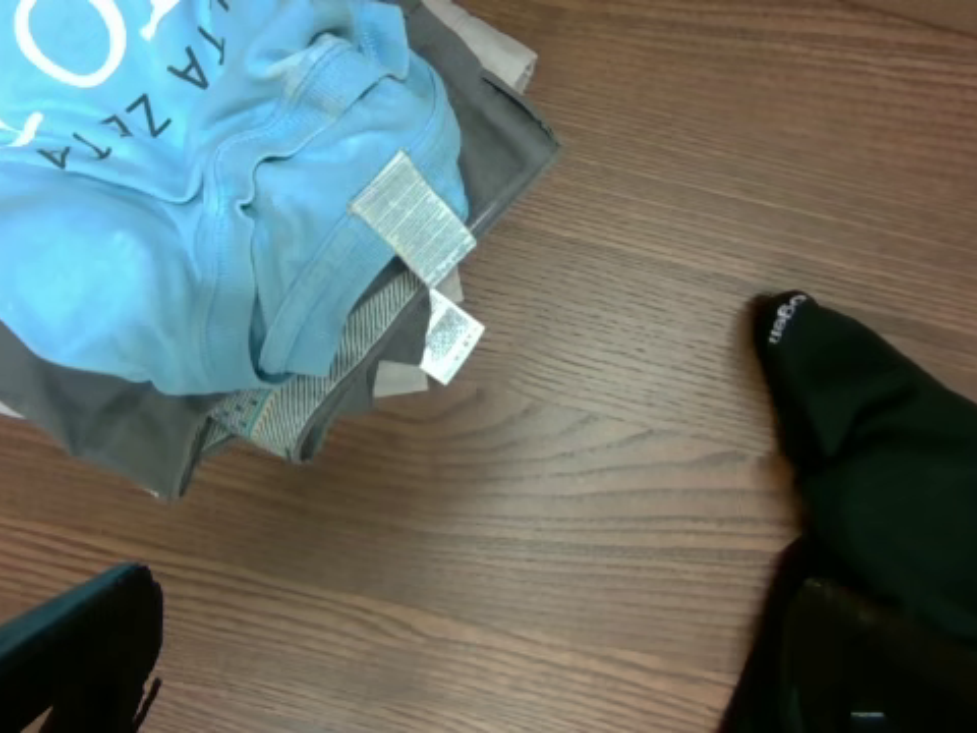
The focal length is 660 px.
- Could you tell me how far to the left or right the cloth @ (x=143, y=231) is from the fingers? A rough figure will do.
- Left by 123 mm
- What's the distance from the claw tips to the small white logo? A rough figure will do.
- 281 mm
- Tool tip moves 70 mm along its heading. Still short of the cloth @ (x=143, y=231) afterwards? Yes or no?
- Yes
